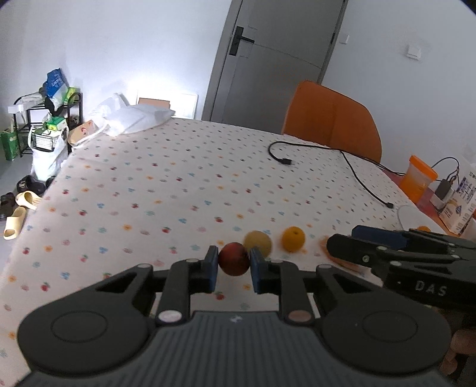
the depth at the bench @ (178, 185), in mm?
256 mm.
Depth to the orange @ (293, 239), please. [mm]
207 mm.
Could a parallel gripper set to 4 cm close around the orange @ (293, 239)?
Yes.
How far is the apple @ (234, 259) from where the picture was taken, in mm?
134 mm.
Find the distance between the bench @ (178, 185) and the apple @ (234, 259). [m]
0.149 m.
